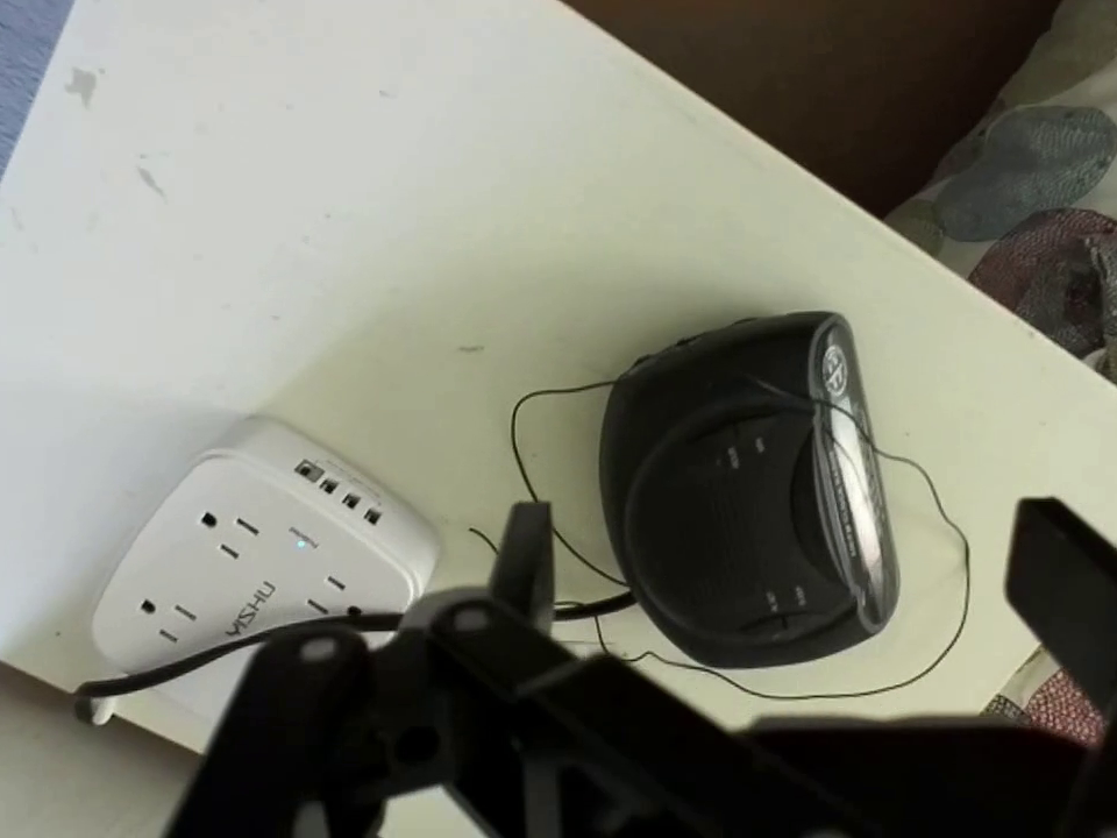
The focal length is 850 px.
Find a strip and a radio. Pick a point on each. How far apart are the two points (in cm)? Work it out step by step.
Strip: pixel (268, 546), depth ≈ 31.5 cm
Radio: pixel (738, 511), depth ≈ 30.3 cm
Difference across the image ≈ 17.3 cm
Depth difference = 31.5 - 30.3 = 1.2 cm
Distance = √(difference across the image² + depth difference²) = √(17.3² + 1.2²) = 17.3 cm
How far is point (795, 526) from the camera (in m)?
0.304
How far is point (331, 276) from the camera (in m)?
0.327
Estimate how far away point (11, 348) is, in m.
0.333
